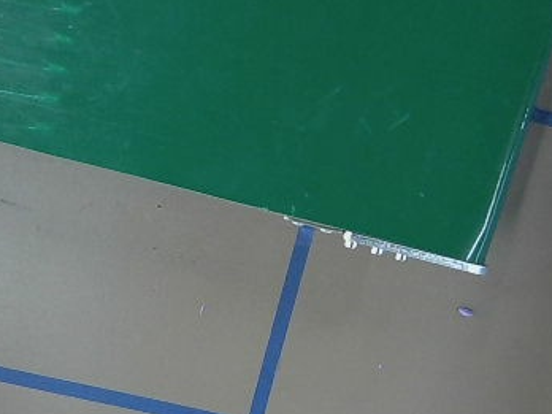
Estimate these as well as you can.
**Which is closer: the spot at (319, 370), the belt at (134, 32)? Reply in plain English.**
Between the belt at (134, 32) and the spot at (319, 370), the nearer to the camera turns out to be the belt at (134, 32).

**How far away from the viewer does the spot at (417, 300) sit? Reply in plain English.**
The distance between the camera and the spot at (417, 300) comes out to 47.3 cm.

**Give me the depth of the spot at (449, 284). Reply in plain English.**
Relative to the camera, the spot at (449, 284) sits at a depth of 47.3 cm.

